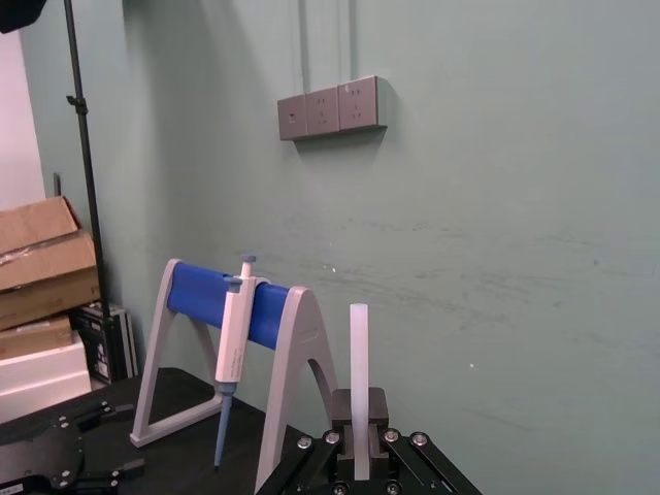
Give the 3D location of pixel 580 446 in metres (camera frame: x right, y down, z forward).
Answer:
(0.377, 0.295, 0.617)

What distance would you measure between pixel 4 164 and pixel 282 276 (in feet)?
6.602

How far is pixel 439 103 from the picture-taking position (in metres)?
0.685

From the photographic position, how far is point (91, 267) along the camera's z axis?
1.653 m

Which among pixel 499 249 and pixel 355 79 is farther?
pixel 355 79

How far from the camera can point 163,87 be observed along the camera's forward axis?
4.072 feet

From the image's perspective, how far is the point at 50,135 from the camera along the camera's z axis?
2.047 meters

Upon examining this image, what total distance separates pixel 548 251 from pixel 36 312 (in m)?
1.796

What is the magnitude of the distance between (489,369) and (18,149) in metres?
2.543

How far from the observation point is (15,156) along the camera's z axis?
2.138 m

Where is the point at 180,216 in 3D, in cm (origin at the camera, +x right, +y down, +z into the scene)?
(-48.4, -12.1, 128.2)

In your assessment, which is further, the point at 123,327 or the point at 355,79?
the point at 123,327

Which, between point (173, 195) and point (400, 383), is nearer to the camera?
point (400, 383)

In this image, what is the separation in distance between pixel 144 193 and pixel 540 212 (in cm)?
128.1

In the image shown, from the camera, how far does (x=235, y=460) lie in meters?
0.567

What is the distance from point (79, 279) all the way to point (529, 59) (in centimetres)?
173.4

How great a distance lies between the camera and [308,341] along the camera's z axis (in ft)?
1.449

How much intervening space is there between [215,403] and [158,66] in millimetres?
1062

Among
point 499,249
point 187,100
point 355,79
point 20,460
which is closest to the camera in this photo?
point 20,460

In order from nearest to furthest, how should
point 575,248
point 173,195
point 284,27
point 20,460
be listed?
point 20,460 < point 575,248 < point 284,27 < point 173,195

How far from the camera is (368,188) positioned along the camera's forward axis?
31.61 inches

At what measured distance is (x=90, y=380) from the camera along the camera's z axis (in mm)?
1647

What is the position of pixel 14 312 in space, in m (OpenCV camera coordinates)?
(-1.216, 0.224, 1.533)
